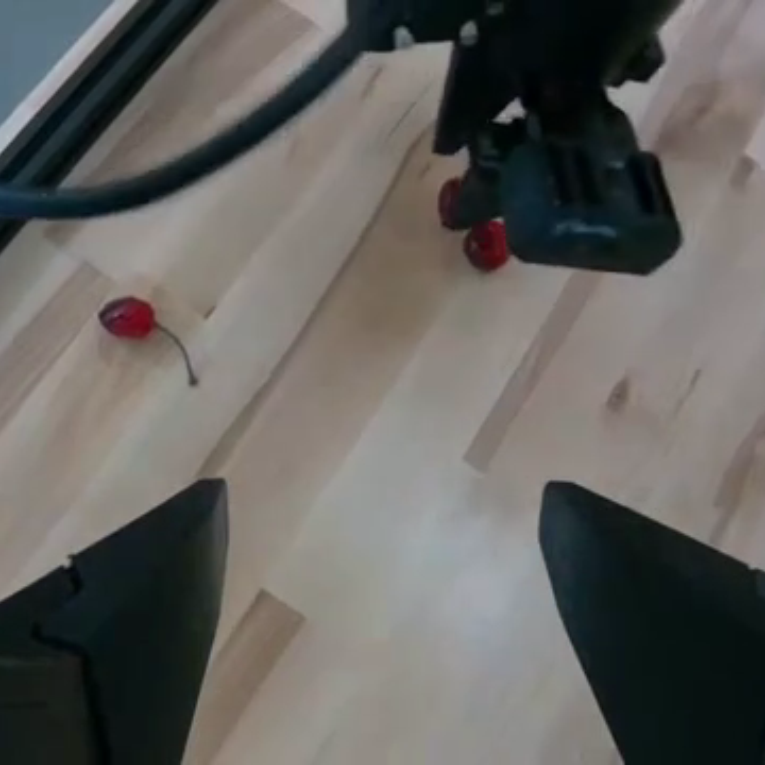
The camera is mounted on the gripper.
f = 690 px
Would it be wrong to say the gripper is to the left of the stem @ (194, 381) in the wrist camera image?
Yes

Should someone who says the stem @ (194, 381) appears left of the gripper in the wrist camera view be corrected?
No

